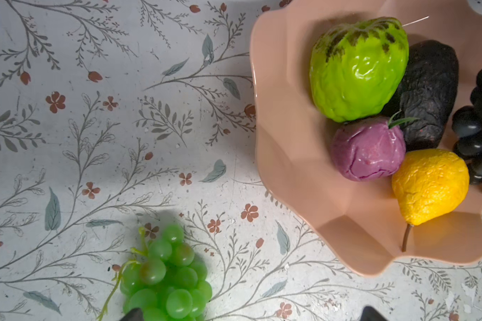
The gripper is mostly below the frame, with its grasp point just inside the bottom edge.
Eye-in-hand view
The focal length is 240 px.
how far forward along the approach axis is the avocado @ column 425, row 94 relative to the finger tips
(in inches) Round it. Approx. 6 in.
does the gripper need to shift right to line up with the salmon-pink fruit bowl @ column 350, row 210 yes
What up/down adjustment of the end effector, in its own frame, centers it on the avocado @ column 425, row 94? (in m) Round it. The gripper should go 0.06 m up.
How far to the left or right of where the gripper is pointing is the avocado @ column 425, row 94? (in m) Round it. 0.14 m right, approximately.
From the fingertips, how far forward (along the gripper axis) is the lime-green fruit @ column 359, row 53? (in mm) 124 mm or so.
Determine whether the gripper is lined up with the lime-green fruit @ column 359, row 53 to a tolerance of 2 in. no
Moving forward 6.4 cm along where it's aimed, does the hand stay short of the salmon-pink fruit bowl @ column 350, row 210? yes
